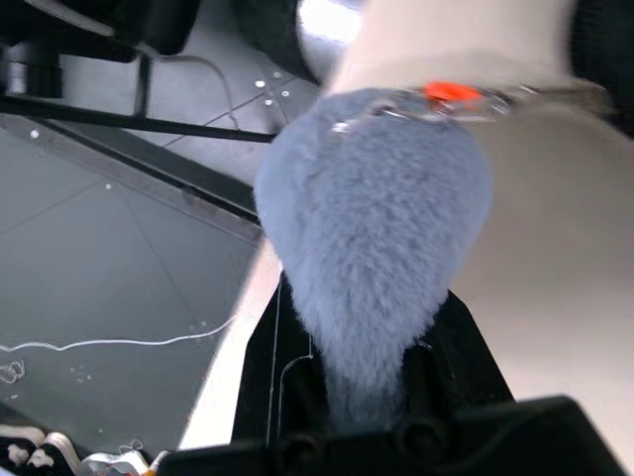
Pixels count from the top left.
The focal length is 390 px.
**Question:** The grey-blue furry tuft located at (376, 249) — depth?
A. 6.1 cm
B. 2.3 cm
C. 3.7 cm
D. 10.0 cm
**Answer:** A

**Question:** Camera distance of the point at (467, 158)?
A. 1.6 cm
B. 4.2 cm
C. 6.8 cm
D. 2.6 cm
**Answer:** C

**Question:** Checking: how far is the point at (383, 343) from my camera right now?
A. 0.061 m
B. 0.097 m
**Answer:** A

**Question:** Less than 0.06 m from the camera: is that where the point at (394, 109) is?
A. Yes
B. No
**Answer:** B

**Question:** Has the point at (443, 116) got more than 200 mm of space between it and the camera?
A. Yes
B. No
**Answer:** B

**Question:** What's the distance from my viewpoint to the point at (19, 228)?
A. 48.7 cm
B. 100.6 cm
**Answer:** B

